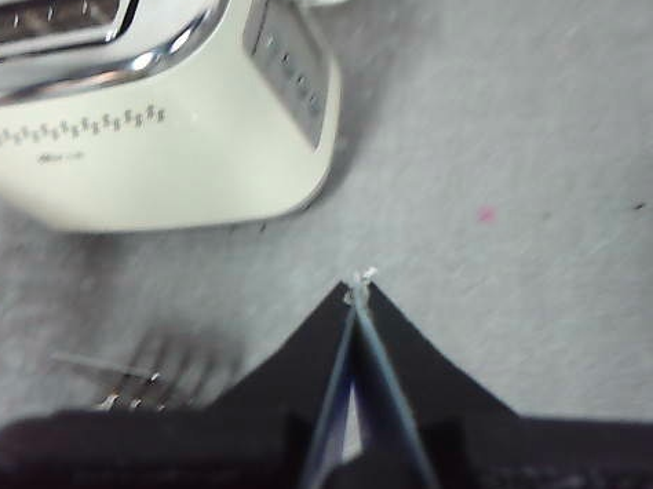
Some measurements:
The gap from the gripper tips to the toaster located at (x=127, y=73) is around 21.1 cm.
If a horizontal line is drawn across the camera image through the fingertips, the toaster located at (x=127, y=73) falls above it.
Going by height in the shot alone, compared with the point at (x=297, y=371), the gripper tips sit higher.
